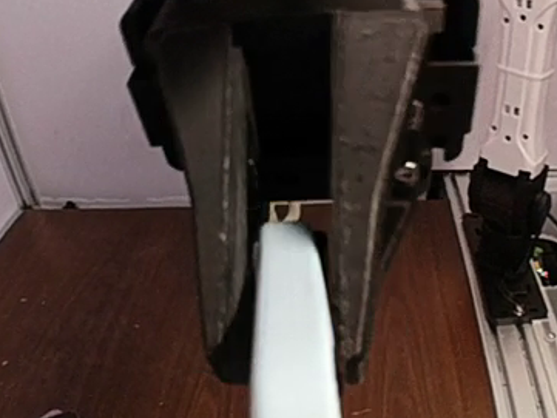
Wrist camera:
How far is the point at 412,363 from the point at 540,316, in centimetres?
15.4 cm
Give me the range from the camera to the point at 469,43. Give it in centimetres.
13.9 cm
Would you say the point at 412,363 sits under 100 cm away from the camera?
Yes
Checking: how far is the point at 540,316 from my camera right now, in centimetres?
50.8 cm
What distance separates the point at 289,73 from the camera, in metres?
0.135 m
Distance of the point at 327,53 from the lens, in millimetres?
129 mm
